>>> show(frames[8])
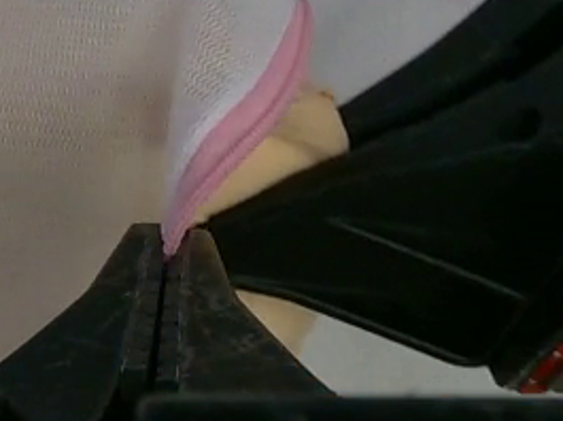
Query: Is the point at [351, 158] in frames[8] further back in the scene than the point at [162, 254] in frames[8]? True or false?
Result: True.
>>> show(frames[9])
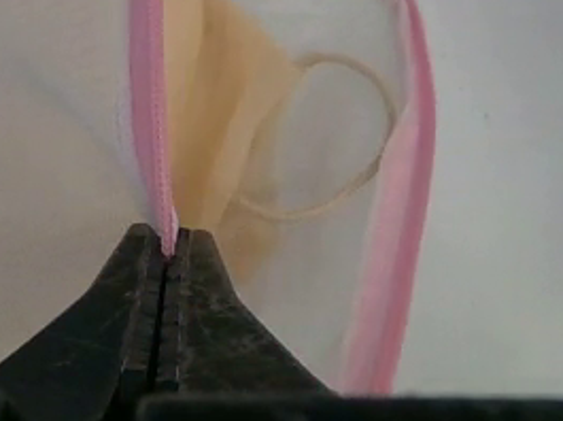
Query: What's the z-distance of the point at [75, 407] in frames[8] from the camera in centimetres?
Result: Approx. 7.1 cm.
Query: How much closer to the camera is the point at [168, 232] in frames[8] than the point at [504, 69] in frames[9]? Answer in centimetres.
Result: 30.5 cm.
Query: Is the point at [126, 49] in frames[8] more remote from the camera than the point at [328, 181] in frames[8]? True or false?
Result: True.
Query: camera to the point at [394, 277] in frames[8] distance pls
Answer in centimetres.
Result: Approx. 18.9 cm.
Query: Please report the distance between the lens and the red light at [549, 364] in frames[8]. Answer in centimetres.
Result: Approx. 18.9 cm.
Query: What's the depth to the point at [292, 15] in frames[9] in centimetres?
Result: Approx. 33.6 cm.
